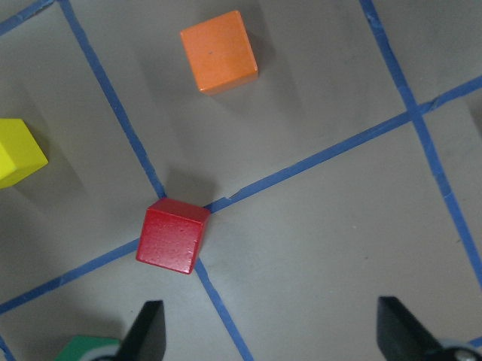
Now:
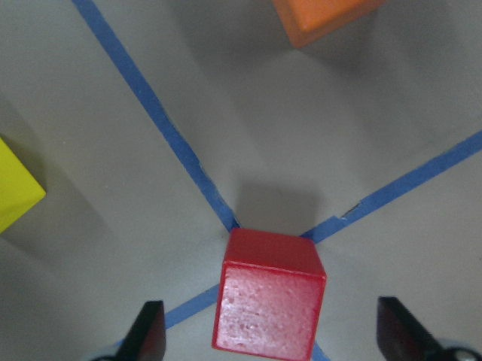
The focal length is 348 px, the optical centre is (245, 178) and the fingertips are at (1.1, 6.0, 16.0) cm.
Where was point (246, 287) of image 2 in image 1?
[158, 225]
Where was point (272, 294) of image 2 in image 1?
[172, 230]
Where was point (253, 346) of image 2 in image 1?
[159, 260]
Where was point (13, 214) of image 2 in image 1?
[24, 173]
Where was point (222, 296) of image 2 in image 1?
[143, 230]
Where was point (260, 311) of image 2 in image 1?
[164, 240]
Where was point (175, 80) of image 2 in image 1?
[137, 104]
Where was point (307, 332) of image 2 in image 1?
[191, 254]
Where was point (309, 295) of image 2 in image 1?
[193, 233]
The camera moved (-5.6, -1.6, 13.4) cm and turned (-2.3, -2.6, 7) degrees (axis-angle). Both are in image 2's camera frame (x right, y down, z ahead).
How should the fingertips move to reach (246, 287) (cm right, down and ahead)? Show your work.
In image 1: (158, 225)
Lens distortion: small
Corrected for the turn = (158, 225) rotated by (2.3, 2.6, -7) degrees = (180, 220)
Disparity in y = 220 − 287 = -67 px
Pixels from centre = 220 − 178 = 42 px
Depth = (focal length × move down − pixels from centre × move ahead) / disparity = (348 × (-1.6) − 42 × 13.4) / (-67) = (-556.8 − 562.8) / (-67) = -1119.6 / (-67) = 16.7 cm
Right of the camera = (x − centre x) × depth / focal length = (246 − 245) × 16.7 / 348 = 0.0 cm
Down from the camera = (y − centre y) × depth / focal length = (287 − 178) × 16.7 / 348 = 5.2 cm
Offset = (right, down, depth) − fingertips = (0.0, 5.2, 16.7) − (1.1, 6.0, 16.0) = (-1.1, -0.8, 0.7) cm
Between the fingers? maybe
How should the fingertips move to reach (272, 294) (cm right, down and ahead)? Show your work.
In image 1: (172, 230)
Lens distortion: small
Corrected for the turn = (172, 230) rotated by (2.3, 2.6, -7) degrees = (195, 223)
Disparity in x = 195 − 272 = -77 px
Pixels from centre = 195 − 245 = -50 px
Depth = (focal length × move right − pixels from centre × move ahead) / disparity = (348 × (-5.6) − (-50) × 13.4) / (-77) = (-1948.8 − (-670)) / (-77) = -1278.8 / (-77) = 16.6 cm
Right of the camera = (x − centre x) × depth / focal length = (272 − 245) × 16.6 / 348 = 1.3 cm
Down from the camera = (y − centre y) × depth / focal length = (294 − 178) × 16.6 / 348 = 5.5 cm
Offset = (right, down, depth) − fingertips = (1.3, 5.5, 16.6) − (1.1, 6.0, 16.0) = (0.2, -0.5, 0.6) cm
Between the fingers? maybe
